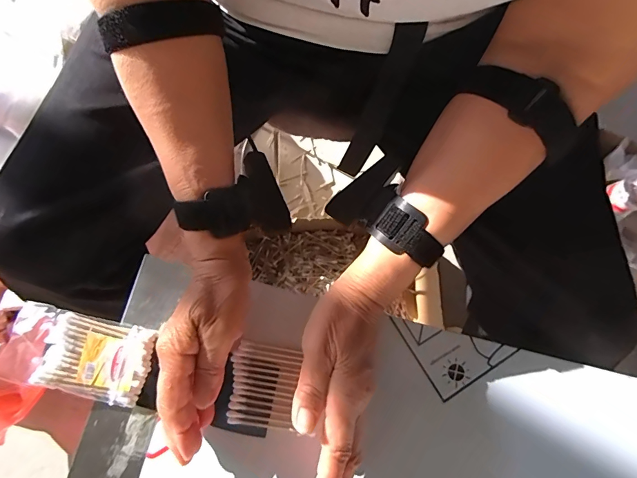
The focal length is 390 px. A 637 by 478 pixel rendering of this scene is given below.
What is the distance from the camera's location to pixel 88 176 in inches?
13.18

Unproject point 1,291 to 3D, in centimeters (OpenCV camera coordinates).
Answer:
(-55.6, 9.1, 65.2)

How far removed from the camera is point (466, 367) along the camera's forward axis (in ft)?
1.143

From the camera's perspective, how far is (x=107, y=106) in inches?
12.74

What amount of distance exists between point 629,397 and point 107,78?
0.566m

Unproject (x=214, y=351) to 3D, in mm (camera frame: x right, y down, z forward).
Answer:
(-72, 78, 267)

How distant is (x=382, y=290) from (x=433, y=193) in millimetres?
78

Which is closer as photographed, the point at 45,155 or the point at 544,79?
the point at 544,79

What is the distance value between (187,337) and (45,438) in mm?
686

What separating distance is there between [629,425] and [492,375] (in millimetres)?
157

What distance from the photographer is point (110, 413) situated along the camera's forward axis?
318mm

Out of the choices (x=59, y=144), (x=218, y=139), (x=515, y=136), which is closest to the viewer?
(x=515, y=136)

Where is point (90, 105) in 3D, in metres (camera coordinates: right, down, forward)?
(-0.196, -0.114, 0.323)

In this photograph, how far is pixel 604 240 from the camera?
357 millimetres

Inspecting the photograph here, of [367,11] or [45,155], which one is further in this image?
[45,155]

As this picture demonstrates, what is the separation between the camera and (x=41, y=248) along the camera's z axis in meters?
0.332

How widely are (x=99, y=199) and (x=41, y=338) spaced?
12.7 centimetres

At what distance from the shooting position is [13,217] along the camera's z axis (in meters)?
0.319

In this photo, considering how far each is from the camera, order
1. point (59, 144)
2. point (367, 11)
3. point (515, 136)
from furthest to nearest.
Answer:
point (59, 144), point (515, 136), point (367, 11)

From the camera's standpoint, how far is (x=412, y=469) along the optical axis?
0.329 meters

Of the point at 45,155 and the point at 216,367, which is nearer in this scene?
the point at 216,367

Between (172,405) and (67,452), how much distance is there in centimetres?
65.0

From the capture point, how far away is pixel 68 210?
0.335m
